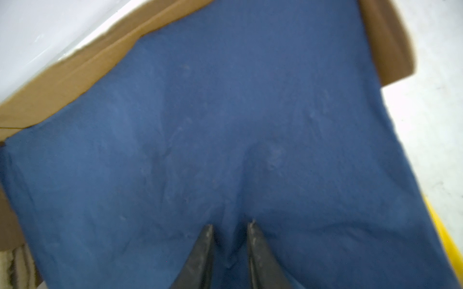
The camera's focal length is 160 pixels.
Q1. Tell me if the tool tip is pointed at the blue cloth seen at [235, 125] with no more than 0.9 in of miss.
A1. no

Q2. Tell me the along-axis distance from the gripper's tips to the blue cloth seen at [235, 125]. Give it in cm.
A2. around 3.6 cm

